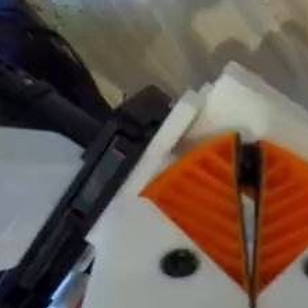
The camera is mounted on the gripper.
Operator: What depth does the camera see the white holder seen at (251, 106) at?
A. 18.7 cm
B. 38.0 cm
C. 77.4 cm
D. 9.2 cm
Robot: A
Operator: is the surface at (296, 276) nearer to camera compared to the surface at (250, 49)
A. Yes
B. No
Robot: A
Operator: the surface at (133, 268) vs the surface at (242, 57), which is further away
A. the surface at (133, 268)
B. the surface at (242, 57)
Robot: B
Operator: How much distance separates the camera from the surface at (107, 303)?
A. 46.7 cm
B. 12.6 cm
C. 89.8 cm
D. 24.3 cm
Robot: B
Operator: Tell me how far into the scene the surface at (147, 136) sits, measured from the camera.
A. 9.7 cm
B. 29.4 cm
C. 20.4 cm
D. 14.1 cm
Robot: C
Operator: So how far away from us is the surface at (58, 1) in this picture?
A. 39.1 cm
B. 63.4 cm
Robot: A
